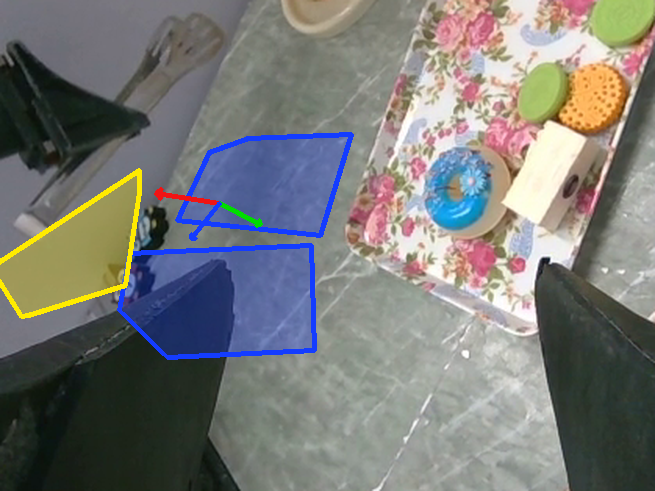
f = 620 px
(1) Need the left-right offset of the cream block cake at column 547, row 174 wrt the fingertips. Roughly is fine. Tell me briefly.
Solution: Just about 0.10 m to the right.
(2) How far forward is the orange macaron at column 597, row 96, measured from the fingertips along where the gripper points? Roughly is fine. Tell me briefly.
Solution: 0.24 m in the pointing direction.
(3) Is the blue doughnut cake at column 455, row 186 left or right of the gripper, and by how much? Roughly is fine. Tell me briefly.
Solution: Close to 0.04 m to the right.
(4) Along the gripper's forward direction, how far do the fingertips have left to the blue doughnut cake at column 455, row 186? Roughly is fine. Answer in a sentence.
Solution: That'd be 0.21 m.
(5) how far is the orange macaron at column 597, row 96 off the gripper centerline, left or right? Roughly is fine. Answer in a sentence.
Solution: It comes to 0.13 m to the right.
